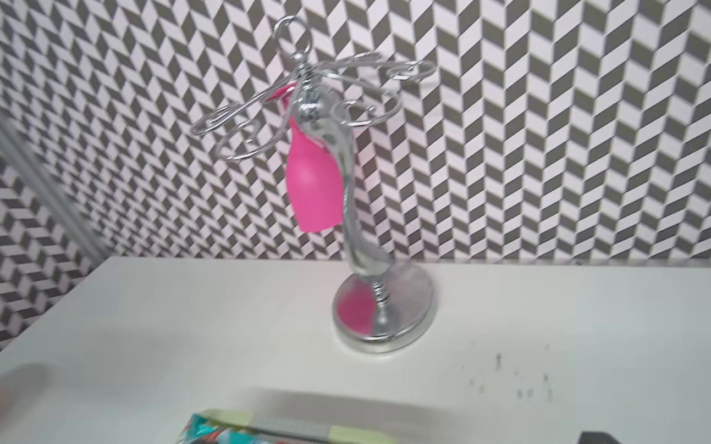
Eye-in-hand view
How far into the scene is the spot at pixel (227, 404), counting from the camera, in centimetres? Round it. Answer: 44
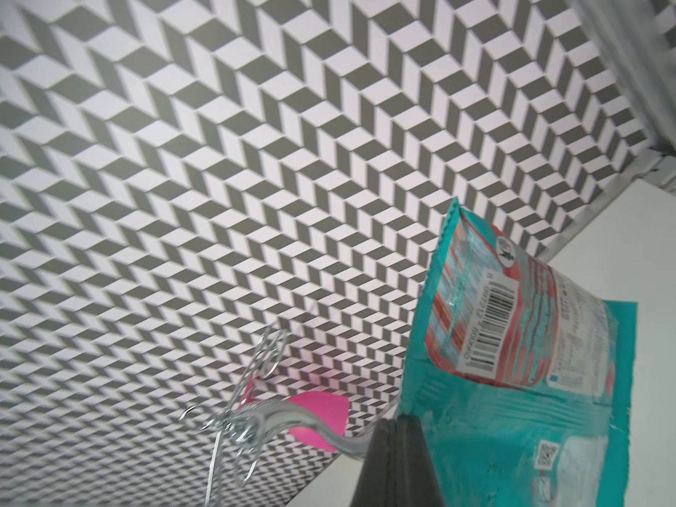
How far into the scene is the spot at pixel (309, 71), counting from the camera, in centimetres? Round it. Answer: 27
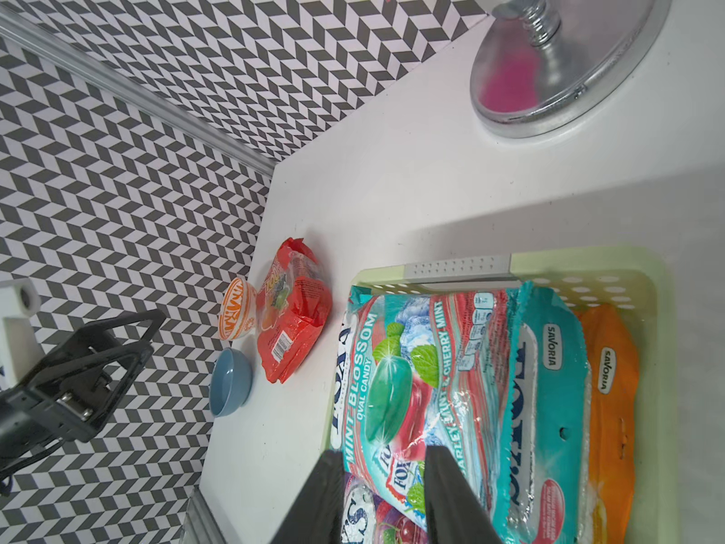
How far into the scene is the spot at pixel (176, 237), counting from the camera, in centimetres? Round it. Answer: 64
